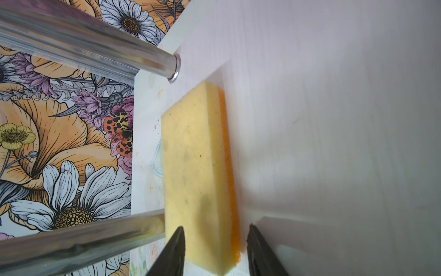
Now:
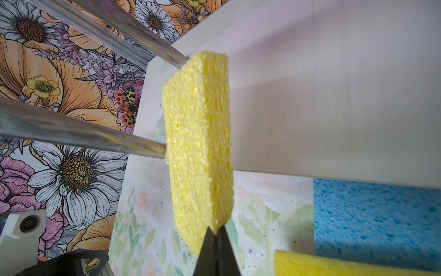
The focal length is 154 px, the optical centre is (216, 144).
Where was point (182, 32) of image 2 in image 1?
[165, 28]
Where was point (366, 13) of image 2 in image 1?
out of view
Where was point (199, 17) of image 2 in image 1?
[183, 2]
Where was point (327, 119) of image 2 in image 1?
out of view
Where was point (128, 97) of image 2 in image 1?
[120, 122]
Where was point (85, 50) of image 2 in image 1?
[57, 79]
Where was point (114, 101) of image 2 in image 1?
[104, 131]
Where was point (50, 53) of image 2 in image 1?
[13, 93]
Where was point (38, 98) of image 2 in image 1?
[9, 151]
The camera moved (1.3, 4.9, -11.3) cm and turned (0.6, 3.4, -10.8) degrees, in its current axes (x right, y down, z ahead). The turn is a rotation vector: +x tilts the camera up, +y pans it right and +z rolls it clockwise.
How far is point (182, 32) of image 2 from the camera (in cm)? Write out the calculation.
Same point in image 1: (165, 28)
Lens distortion: small, but non-square pixels can throw off triangulation
Depth by eye ~ 49.7 cm
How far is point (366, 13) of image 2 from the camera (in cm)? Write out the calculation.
Same point in image 1: out of view, so can't triangulate
Depth by eye ~ 12.5 cm
